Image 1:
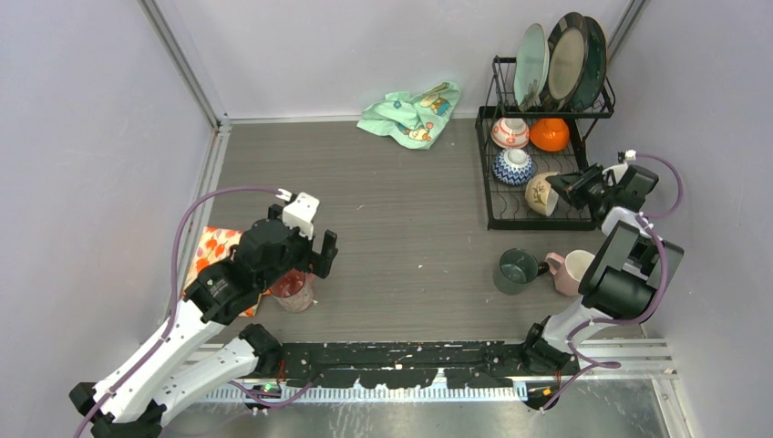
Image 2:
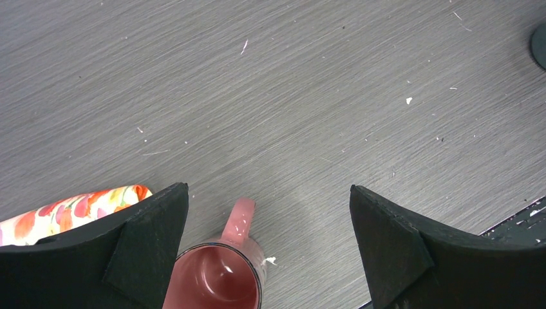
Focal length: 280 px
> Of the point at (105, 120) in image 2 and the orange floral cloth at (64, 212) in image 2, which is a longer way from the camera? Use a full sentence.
Out of the point at (105, 120) in image 2 and the orange floral cloth at (64, 212) in image 2, the one further from the camera is the point at (105, 120) in image 2.
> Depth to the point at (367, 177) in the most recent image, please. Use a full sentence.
The point at (367, 177) in the most recent image has a depth from the camera of 357 mm.
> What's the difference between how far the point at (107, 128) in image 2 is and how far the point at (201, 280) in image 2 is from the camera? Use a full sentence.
The difference in camera distance, the point at (107, 128) in image 2 minus the point at (201, 280) in image 2, is 50 mm.
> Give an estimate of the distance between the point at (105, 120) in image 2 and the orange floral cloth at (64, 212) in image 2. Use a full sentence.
The vector from the point at (105, 120) in image 2 to the orange floral cloth at (64, 212) in image 2 has a length of 132 mm.
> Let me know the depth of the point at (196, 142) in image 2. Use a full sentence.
The point at (196, 142) in image 2 appears at a camera distance of 372 mm.
